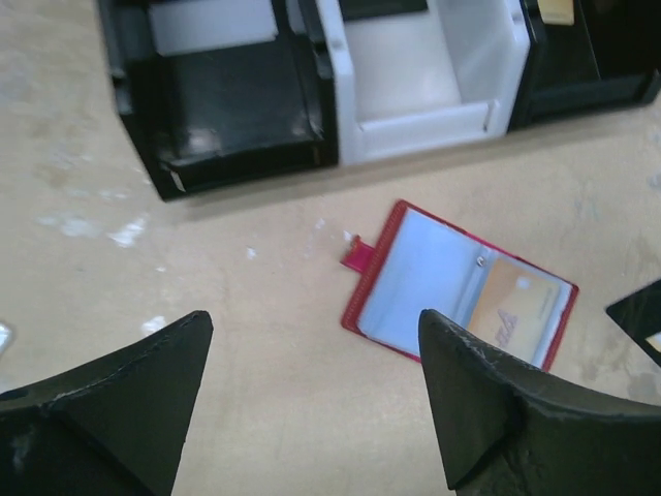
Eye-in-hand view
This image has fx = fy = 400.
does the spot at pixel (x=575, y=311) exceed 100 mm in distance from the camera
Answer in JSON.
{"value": true}
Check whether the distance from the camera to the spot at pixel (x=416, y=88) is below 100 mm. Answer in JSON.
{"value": false}
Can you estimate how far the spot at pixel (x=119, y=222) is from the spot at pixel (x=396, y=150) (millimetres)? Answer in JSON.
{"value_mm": 201}
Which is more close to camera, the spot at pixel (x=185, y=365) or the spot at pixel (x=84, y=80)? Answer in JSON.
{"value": "spot at pixel (x=185, y=365)"}
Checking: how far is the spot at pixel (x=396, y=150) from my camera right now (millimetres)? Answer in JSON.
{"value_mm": 274}
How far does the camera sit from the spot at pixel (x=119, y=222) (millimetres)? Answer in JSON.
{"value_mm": 283}
